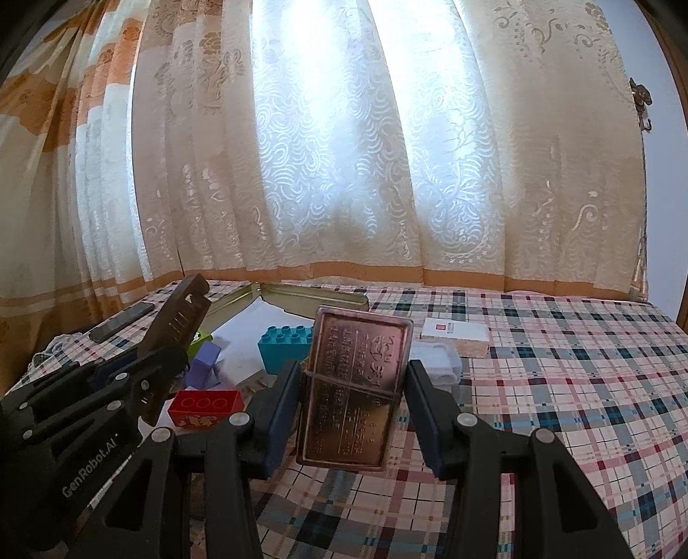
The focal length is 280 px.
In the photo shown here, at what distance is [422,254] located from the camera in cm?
46.5

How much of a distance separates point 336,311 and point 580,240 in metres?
0.473

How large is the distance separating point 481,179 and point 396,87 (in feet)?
0.666

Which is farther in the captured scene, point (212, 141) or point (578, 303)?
point (212, 141)

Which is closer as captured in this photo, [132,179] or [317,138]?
[317,138]

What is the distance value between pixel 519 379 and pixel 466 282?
248 mm

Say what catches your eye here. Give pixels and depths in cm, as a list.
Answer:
- red brick (205, 405): 19.1 cm
- upright copper tin (354, 381): 10.9 cm

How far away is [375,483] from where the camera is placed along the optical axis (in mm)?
146

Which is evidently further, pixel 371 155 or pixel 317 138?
pixel 317 138

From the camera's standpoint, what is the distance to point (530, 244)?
0.383m

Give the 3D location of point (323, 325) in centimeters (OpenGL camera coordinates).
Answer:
(-0.8, -1.9, -11.3)

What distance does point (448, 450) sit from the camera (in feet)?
0.210

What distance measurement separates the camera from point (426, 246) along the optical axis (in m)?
0.456

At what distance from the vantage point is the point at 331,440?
0.103 meters

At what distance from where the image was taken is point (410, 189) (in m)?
0.418

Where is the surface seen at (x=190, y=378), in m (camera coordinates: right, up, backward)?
(-0.154, -0.096, -0.231)

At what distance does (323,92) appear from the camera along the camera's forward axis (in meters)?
0.422

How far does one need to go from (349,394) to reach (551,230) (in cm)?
44.6
